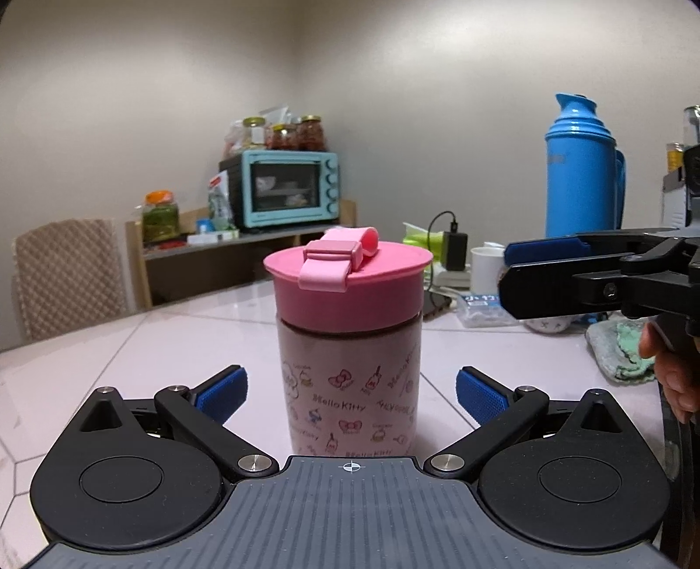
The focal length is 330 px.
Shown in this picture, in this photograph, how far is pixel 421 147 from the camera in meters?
1.049

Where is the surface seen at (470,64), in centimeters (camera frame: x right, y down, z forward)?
(39.0, -72.8, 83.1)

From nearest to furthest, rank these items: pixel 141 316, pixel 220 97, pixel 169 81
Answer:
1. pixel 141 316
2. pixel 169 81
3. pixel 220 97

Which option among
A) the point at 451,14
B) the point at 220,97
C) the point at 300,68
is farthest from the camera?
the point at 300,68

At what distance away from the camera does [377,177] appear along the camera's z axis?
1.210 m

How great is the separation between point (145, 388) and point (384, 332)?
0.877ft

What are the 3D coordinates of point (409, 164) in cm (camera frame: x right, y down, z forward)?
(20.9, -44.0, 109.9)

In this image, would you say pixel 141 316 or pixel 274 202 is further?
pixel 274 202

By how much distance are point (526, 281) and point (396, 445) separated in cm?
12.6

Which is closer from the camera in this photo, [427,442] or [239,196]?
[427,442]

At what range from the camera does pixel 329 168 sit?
4.162 feet

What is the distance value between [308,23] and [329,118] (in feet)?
2.000

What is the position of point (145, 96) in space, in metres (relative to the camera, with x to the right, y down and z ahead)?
(-0.811, -0.759, 0.936)

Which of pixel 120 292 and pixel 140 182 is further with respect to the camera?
pixel 140 182

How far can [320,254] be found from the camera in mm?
142

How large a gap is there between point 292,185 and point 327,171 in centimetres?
16.0

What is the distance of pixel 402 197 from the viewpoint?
3.776 ft

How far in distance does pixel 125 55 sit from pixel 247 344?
52.30 inches

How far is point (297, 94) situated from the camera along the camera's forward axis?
1403 millimetres

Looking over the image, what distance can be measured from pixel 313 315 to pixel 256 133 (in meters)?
1.131

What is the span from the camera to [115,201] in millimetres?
963

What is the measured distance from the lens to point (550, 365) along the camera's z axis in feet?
0.980

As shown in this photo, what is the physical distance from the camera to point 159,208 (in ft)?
3.214
